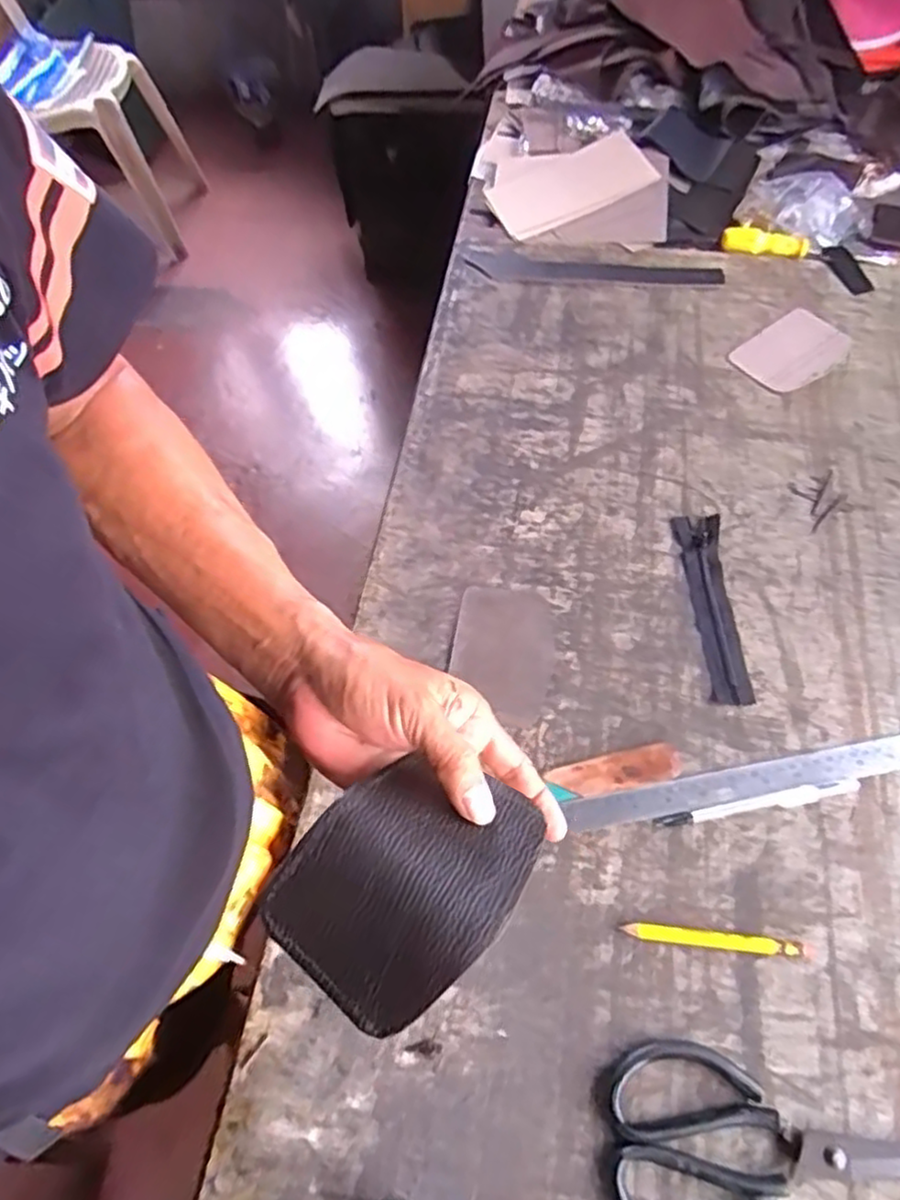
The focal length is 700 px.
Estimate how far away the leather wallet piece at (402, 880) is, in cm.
30.0
